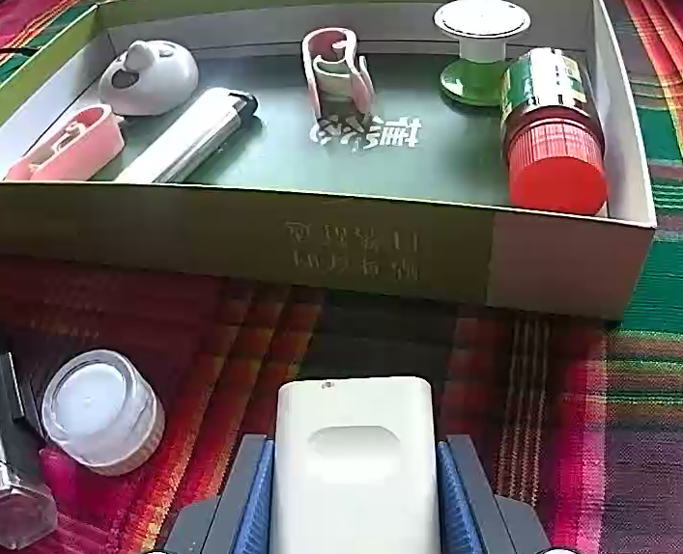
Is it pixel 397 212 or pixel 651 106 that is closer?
pixel 397 212

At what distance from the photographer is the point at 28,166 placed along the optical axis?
203 mm

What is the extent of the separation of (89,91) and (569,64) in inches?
8.79

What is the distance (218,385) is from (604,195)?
0.115m

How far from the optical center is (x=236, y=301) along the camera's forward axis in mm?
166

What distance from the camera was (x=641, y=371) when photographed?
0.133 metres

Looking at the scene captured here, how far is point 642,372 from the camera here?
13.3 cm

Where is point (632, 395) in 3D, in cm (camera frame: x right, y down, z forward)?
(7.0, 2.8, 12.9)

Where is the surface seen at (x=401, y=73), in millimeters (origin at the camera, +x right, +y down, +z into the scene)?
(24, -83, 232)

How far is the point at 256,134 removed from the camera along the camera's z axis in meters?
0.217

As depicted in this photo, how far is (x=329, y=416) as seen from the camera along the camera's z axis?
0.381 ft

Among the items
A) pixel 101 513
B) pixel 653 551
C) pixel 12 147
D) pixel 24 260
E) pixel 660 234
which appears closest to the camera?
pixel 653 551

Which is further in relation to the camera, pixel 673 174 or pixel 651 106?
pixel 651 106

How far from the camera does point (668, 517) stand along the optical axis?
0.354 feet

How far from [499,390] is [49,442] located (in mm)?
117

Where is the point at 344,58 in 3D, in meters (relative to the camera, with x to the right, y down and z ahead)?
(0.001, -0.085, 0.221)

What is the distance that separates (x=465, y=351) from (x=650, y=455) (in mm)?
53

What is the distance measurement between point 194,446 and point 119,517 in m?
0.026

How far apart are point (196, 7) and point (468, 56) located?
0.450 ft

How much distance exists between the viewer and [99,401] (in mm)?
129

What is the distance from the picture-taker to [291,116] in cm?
22.2

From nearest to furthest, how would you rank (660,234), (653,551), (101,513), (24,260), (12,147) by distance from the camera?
1. (653,551)
2. (101,513)
3. (660,234)
4. (24,260)
5. (12,147)

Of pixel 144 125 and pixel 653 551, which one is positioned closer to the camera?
pixel 653 551
